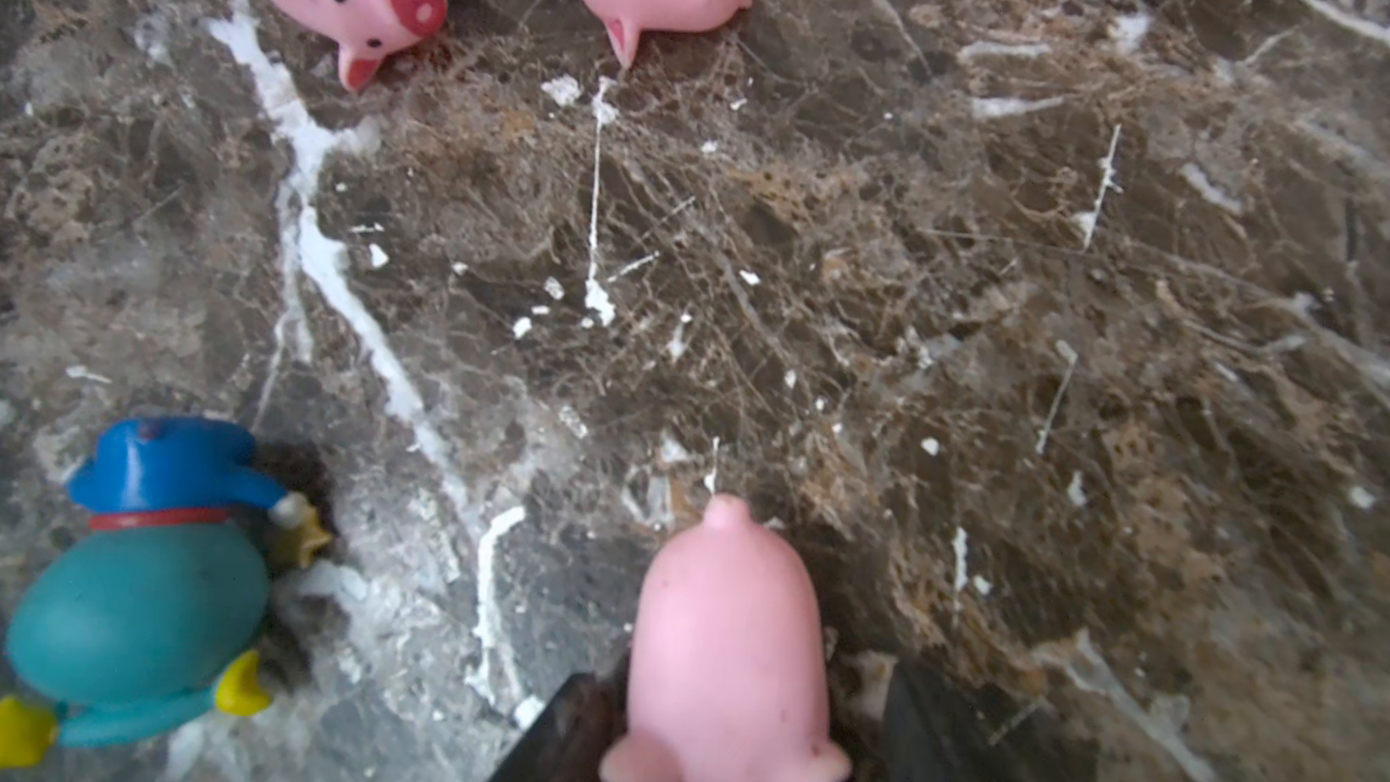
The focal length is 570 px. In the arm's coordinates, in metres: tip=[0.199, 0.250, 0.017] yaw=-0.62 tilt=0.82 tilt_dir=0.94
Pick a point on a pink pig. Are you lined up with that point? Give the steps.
Pink pig: at (726, 752)
Going straight down, the gripper lands at: (752, 696)
Error right in the picture ≈ -0.003 m
Error up in the picture ≈ -0.004 m
Picture right, in the arm's axes = (cos(yaw), sin(yaw)) = (cos(-0.62), sin(-0.62)) = (0.814, -0.581)
Picture up, in the arm's axes = (-sin(yaw), cos(yaw)) = (0.581, 0.814)
Move = error right × picture right + error up × picture up = -0.003 × (0.814, -0.581) + (-0.004) × (0.581, 0.814) = (-0.005, -0.002) m
Target = tip + move = (0.199, 0.250) + (-0.005, -0.002) = (0.194, 0.248) m
Length of the move = √((-0.005)² + (-0.002)²) = 0.005 m
Lined up (within 0.02 m)? 0.005 < 0.02, so yes
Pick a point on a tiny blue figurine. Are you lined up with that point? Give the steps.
Tiny blue figurine: at (133, 629)
Going straight down, the gripper lands at: (752, 696)
Error right in the picture ≈ -0.094 m
Error up in the picture ≈ 0.010 m
Picture right, in the arm's axes = (cos(yaw), sin(yaw)) = (cos(-0.62), sin(-0.62)) = (0.814, -0.581)
Picture up, in the arm's axes = (-sin(yaw), cos(yaw)) = (0.581, 0.814)
Move = error right × picture right + error up × picture up = -0.094 × (0.814, -0.581) + 0.010 × (0.581, 0.814) = (-0.071, 0.063) m
Target = tip + move = (0.199, 0.250) + (-0.071, 0.063) = (0.128, 0.313) m
Length of the move = √((-0.071)² + 0.063²) = 0.095 m
Lined up (within 0.02 m)? 0.095 ≥ 0.02, so no
